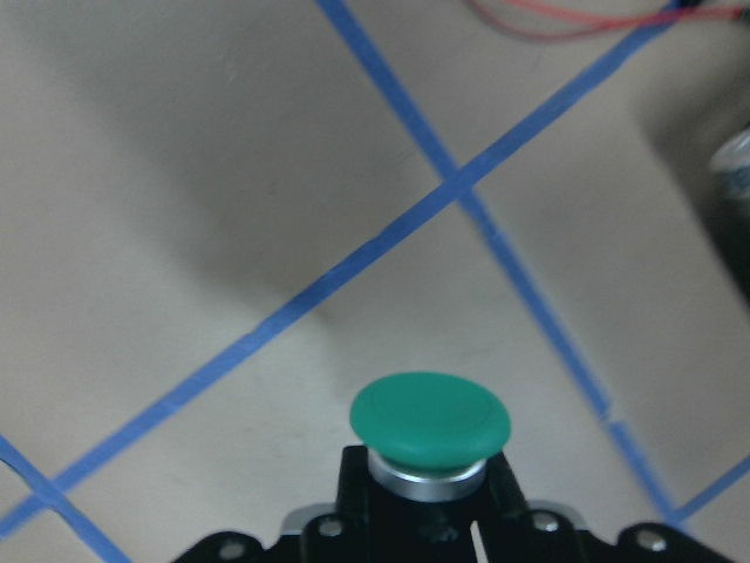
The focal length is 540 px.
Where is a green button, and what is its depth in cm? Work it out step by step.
Location: (425, 421)
Edge pixels: (350, 421), (509, 421)
Apparent size = 509 - 350 = 159 px
Actual size: about 4.1 cm
Depth = focal length * actual size / apparent size = 540 * 4.1 / 159 = 13.9 cm
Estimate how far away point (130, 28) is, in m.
0.23
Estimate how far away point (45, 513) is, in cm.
26.4
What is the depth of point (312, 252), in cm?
25.9
